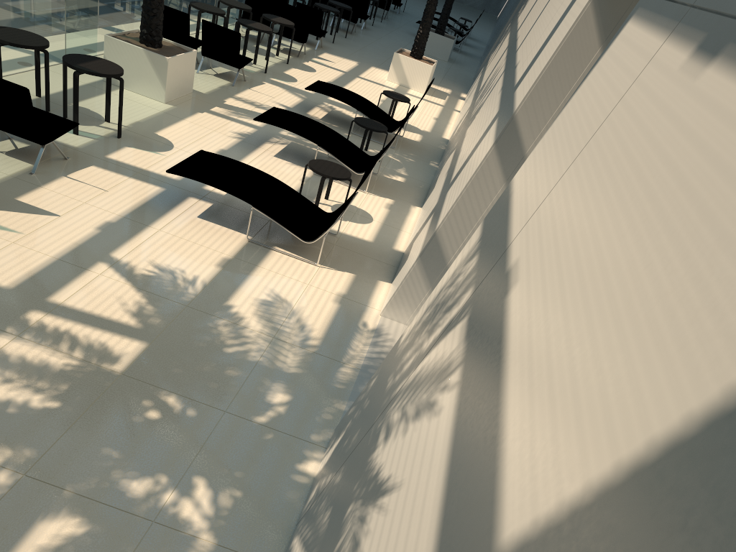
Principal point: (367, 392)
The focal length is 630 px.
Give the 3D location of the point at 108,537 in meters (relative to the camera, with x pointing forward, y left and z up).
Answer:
(3.58, 1.48, -0.83)

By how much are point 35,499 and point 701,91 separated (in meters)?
3.72

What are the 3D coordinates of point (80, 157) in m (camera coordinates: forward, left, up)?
(7.27, 3.33, 2.72)

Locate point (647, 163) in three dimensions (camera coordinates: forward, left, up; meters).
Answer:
(1.72, -0.77, 0.63)

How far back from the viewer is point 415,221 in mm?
8733

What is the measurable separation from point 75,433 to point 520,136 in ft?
13.6

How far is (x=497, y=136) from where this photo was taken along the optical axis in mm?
5345

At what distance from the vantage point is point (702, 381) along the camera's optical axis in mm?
990

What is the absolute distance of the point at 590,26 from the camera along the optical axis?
470cm

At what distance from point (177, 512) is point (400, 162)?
8410 mm

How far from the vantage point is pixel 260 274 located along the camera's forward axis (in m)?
6.38

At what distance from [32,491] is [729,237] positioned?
3.75m

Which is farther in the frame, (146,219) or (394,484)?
(146,219)

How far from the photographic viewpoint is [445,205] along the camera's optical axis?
6.15m

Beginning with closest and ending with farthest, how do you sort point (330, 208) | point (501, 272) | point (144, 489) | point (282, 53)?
point (501, 272) < point (144, 489) < point (330, 208) < point (282, 53)

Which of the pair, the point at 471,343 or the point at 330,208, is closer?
the point at 471,343

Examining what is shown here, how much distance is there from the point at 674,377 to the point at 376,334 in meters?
5.11

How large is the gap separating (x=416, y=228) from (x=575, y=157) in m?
5.65

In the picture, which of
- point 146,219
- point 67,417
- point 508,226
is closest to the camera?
point 508,226

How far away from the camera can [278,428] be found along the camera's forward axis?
185 inches

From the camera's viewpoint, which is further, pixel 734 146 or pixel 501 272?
pixel 501 272

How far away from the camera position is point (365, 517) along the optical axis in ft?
8.18

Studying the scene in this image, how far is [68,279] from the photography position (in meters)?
5.38
